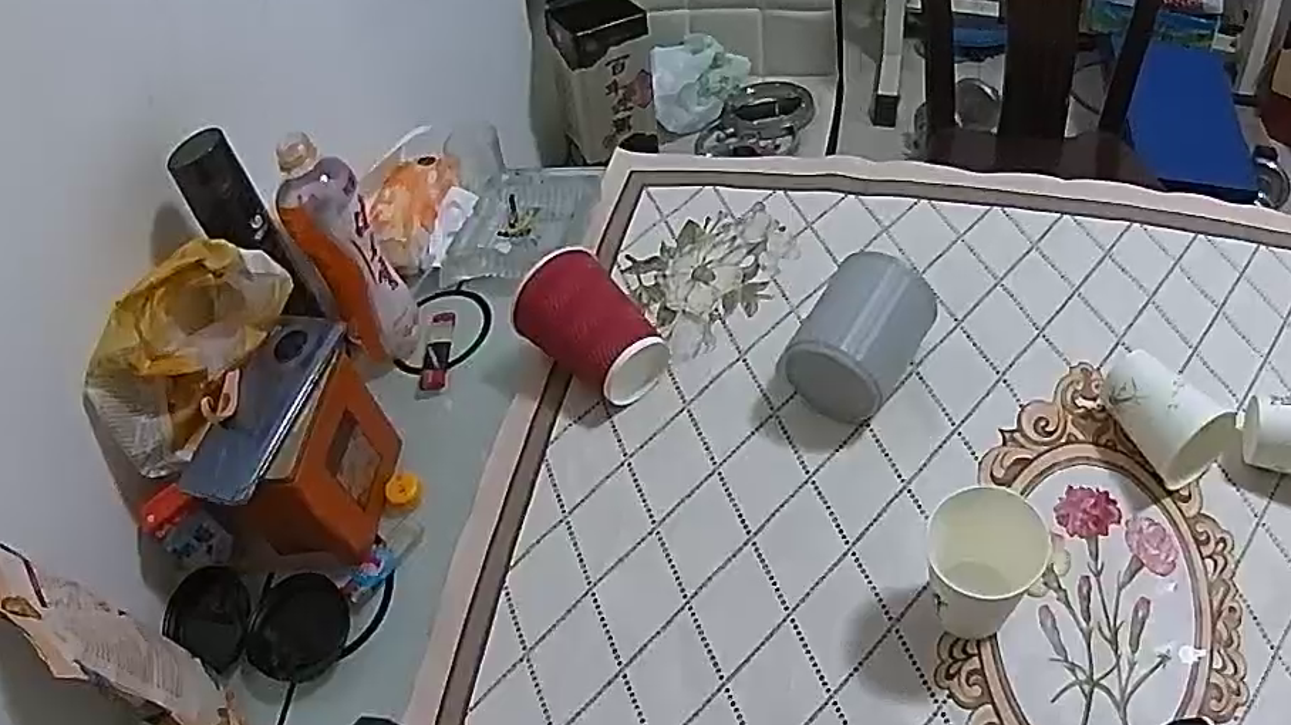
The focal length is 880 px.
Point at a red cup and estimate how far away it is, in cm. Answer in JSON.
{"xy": [569, 302], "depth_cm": 63.4}
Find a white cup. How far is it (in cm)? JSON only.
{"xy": [987, 533], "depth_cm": 50.6}
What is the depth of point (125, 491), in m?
0.541
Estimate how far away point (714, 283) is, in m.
0.737
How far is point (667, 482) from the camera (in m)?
0.630
